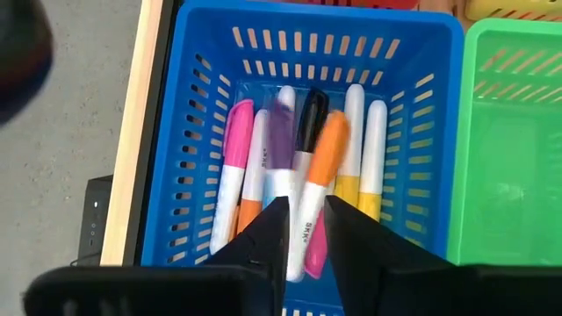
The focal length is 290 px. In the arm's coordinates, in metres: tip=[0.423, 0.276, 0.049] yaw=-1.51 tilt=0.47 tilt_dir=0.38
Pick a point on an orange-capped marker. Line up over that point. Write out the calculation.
Orange-capped marker: pixel (320, 171)
Going straight down, the gripper lands at: (313, 205)
Offset right in the image ≈ 0.004 m
Offset up in the image ≈ 0.017 m
Image right, in the arm's axes = (cos(yaw), sin(yaw)) = (cos(-1.51), sin(-1.51)) = (0.061, -0.998)
Image up, in the arm's axes = (-sin(yaw), cos(yaw)) = (0.998, 0.061)
Move = offset right × image right + offset up × image up = 0.004 × (0.061, -0.998) + 0.017 × (0.998, 0.061) = (0.017, -0.003) m
New position = tip + move = (0.423, 0.276) + (0.017, -0.003) = (0.440, 0.273) m
Length of the move = √(0.017² + (-0.003)²) = 0.017 m
Lined up before the move (within 0.02 m)? 0.017 < 0.02, so yes
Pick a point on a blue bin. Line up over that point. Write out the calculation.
Blue bin: pixel (211, 53)
Going straight down, the gripper lands at: (313, 205)
Offset right in the image ≈ -0.047 m
Offset up in the image ≈ 0.072 m
Image right, in the arm's axes = (cos(yaw), sin(yaw)) = (cos(-1.51), sin(-1.51)) = (0.061, -0.998)
Image up, in the arm's axes = (-sin(yaw), cos(yaw)) = (0.998, 0.061)
Move = offset right × image right + offset up × image up = -0.047 × (0.061, -0.998) + 0.072 × (0.998, 0.061) = (0.069, 0.051) m
New position = tip + move = (0.423, 0.276) + (0.069, 0.051) = (0.492, 0.327) m
Length of the move = √(0.069² + 0.051²) = 0.086 m
Lined up before the move (within 0.02 m)? 0.086 ≥ 0.02, so no
